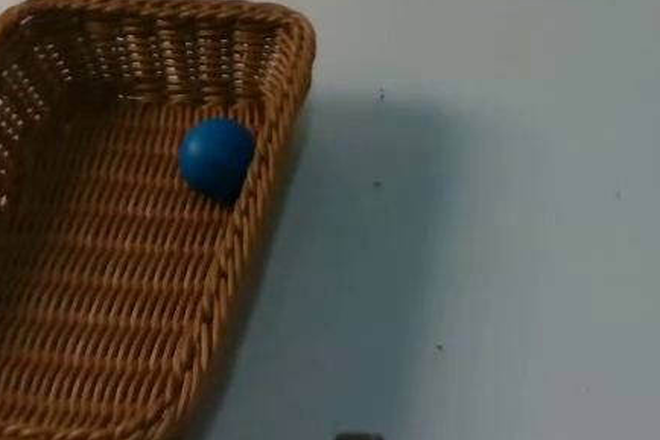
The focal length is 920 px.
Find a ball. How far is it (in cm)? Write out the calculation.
Position in the image: (216, 157)
Endpoints: (201, 195), (228, 118)
Size in the image = √((228 - 201)² + (195 - 118)²) = 82 px
True size ≈ 4.5 cm
Distance = focal length × true size / size in the image = 920 × 4.5 / 82 = 50.5 cm
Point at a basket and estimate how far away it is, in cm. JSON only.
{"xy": [25, 334], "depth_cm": 47.2}
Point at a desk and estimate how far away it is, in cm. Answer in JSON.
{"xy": [634, 197], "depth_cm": 52.3}
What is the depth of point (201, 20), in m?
0.554
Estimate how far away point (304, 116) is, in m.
0.581
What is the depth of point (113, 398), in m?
0.445
